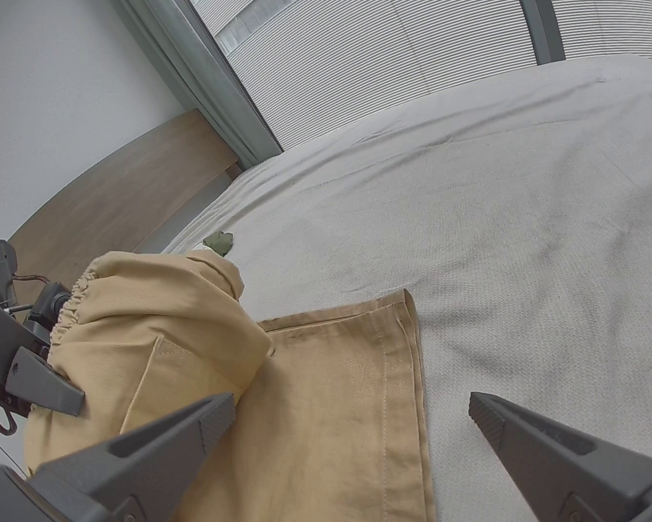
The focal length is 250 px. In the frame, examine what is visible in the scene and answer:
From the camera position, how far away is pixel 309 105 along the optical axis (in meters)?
1.150

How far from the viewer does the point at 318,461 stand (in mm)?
139

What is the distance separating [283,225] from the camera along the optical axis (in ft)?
1.517

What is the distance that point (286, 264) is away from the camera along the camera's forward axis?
354 mm

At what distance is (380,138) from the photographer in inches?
22.62

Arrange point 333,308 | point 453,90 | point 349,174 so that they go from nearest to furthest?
point 333,308, point 349,174, point 453,90

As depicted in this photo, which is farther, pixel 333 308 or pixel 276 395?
pixel 333 308

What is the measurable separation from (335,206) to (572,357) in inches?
14.22

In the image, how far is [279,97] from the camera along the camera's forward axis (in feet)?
3.839

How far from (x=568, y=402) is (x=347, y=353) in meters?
0.151

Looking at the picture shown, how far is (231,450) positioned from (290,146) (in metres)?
1.422

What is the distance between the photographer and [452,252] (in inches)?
8.11

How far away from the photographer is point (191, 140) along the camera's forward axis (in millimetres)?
1181

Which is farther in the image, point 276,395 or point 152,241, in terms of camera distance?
point 152,241

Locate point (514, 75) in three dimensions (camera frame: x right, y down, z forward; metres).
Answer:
(0.584, -0.605, 0.565)

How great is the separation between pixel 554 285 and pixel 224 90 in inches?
57.49

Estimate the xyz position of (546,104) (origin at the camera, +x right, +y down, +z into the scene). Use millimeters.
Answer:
(400, -298, 320)

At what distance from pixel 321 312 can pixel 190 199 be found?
47.51 inches

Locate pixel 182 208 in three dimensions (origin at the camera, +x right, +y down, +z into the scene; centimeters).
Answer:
(-70.1, -25.7, 114.5)

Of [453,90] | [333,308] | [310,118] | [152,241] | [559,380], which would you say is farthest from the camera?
[310,118]

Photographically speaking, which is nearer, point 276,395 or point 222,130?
point 276,395

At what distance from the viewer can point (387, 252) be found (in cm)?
25.5

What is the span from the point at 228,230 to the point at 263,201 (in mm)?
118
